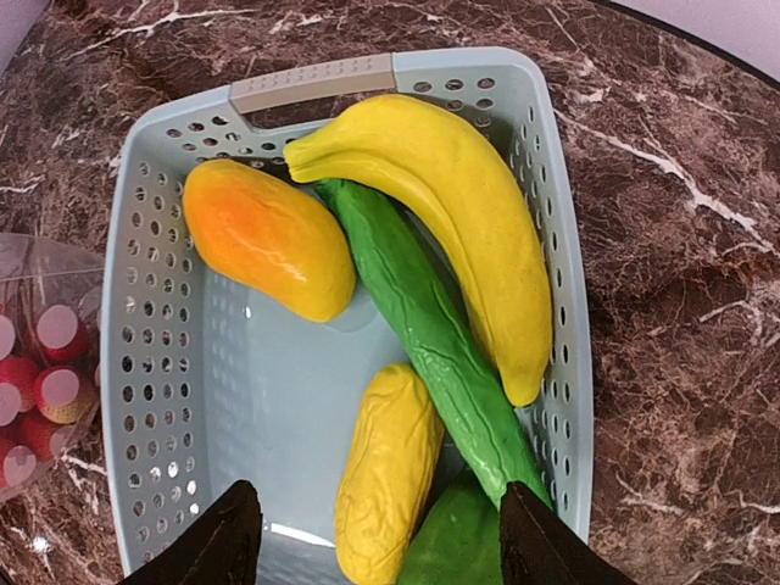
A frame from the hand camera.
the light-blue basket at (159, 184) offset left or right - 0.126 metres to the left.
vertical aim offset for the light-blue basket at (159, 184), gripper frame - 0.053 metres up.
the light-blue basket at (159, 184) distance along gripper axis - 0.153 metres.
